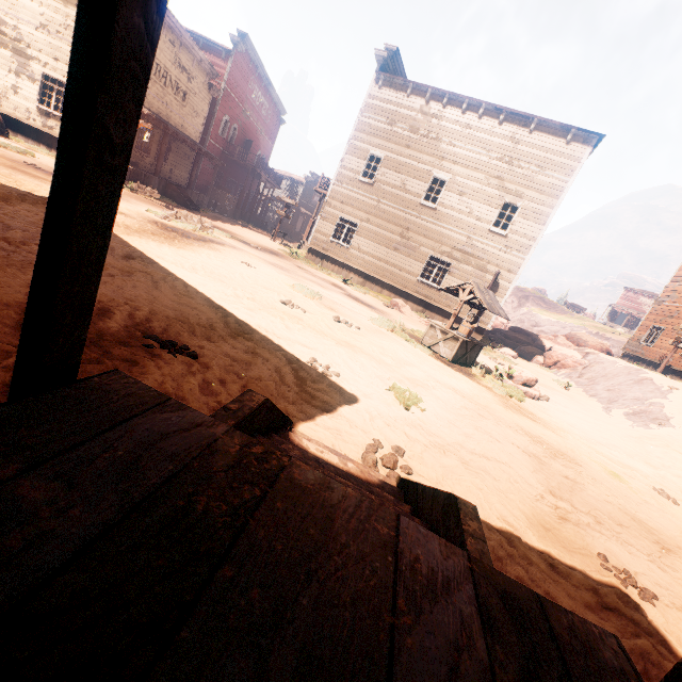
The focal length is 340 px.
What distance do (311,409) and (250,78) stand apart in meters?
35.5

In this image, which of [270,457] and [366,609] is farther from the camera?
[270,457]

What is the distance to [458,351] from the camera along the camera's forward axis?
33.2ft

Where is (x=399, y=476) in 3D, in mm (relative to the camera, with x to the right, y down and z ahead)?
(497, 1163, 2920)

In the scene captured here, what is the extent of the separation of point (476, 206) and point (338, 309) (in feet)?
41.7

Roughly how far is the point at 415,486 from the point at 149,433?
1829 mm

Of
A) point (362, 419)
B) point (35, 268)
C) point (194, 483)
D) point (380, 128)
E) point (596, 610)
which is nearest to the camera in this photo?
point (194, 483)

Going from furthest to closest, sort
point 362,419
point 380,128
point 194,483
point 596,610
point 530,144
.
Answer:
point 380,128, point 530,144, point 362,419, point 596,610, point 194,483

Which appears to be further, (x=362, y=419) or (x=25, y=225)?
(x=25, y=225)

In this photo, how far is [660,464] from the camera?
28.8 feet

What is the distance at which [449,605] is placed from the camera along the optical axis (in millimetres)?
936

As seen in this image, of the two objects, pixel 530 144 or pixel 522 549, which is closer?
pixel 522 549

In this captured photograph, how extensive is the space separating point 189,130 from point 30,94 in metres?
9.20

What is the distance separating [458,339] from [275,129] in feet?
131

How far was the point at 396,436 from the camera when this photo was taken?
385cm

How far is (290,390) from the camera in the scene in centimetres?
389

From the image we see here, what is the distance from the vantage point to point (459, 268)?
61.6 ft

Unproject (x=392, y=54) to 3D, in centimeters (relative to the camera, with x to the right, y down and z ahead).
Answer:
(295, -1631, 1944)

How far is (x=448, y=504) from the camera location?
5.50 ft

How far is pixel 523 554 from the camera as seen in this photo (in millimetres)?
2852

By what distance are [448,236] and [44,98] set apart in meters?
21.0

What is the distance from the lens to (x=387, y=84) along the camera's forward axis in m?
19.1

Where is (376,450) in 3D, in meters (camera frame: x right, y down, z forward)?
(0.35, 1.08, 3.36)
